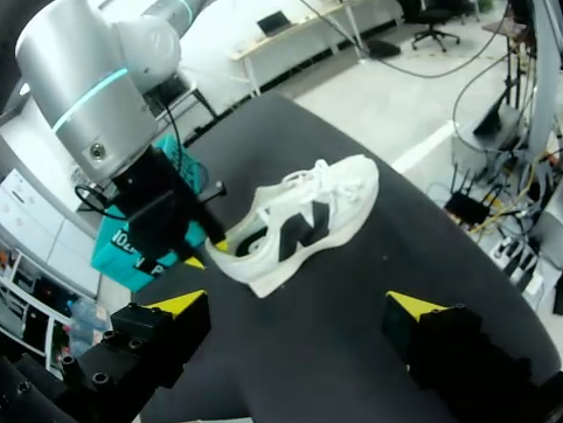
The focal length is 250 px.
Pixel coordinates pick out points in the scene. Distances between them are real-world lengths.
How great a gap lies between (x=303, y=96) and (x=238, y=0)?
1537 mm

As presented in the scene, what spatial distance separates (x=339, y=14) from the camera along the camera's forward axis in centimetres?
249.9

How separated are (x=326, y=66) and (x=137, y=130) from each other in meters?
3.337

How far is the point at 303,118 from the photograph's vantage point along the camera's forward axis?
2.178ft

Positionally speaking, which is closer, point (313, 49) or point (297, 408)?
point (297, 408)

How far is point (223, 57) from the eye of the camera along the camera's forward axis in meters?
2.592

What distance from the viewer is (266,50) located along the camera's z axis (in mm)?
2757

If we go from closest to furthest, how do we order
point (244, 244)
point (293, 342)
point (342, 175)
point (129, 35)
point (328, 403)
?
point (129, 35)
point (328, 403)
point (293, 342)
point (342, 175)
point (244, 244)

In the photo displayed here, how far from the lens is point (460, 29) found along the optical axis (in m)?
2.021

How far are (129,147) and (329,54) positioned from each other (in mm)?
3685

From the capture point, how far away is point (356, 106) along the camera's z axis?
77.01 inches

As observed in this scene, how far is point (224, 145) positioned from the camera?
2.662 ft

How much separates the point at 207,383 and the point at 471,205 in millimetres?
1135

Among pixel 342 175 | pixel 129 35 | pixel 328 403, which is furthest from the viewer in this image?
pixel 342 175

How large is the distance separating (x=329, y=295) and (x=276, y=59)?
3.340m

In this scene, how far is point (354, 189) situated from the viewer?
0.341m

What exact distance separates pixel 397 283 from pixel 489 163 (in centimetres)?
89.5

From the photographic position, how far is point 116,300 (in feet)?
6.769

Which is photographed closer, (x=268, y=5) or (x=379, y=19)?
(x=268, y=5)

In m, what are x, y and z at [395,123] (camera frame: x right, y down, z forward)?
(0.837, -0.650, 1.602)

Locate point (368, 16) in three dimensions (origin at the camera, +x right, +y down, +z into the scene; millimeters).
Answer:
(1275, -2954, 2710)

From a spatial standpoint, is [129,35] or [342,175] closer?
[129,35]

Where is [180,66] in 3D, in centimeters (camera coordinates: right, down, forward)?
(-127.7, -176.2, 247.0)
